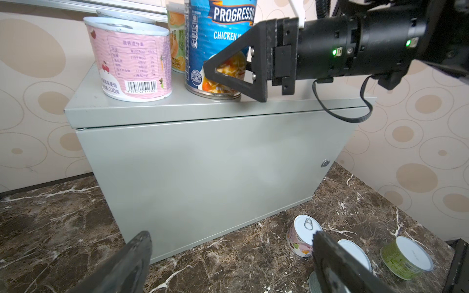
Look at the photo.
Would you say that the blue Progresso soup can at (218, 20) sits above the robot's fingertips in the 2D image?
yes
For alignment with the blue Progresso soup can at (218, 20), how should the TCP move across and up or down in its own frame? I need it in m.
left by 0.011 and up by 0.120
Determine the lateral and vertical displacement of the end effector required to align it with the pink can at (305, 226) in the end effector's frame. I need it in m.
right by 0.192 and down by 0.273
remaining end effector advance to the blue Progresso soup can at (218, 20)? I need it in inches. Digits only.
5.5
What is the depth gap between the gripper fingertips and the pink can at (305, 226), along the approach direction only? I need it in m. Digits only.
0.227
